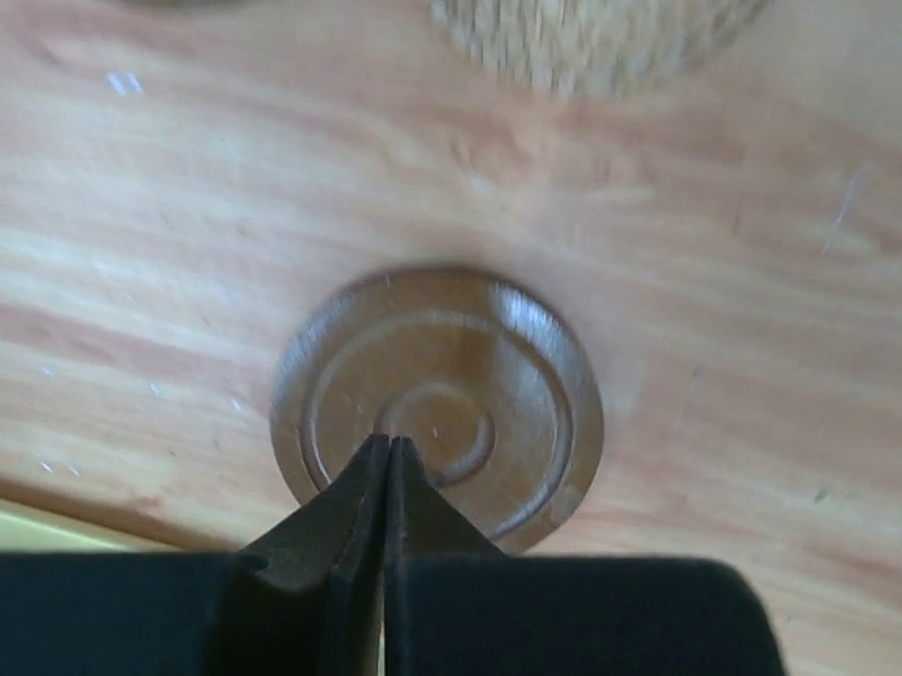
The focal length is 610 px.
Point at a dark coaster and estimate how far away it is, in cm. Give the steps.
Position in the image: (443, 356)
Edge pixels: (281, 361), (601, 436)
Size in pixels = √((601 − 281)² + (436 − 361)²) = 329 px
Actual size ≈ 11.0 cm
Depth = focal length × actual size ÷ size in pixels = 610 × 11.0 ÷ 329 = 20.4 cm
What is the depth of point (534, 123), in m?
0.174
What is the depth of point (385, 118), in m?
0.176
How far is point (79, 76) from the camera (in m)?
0.178
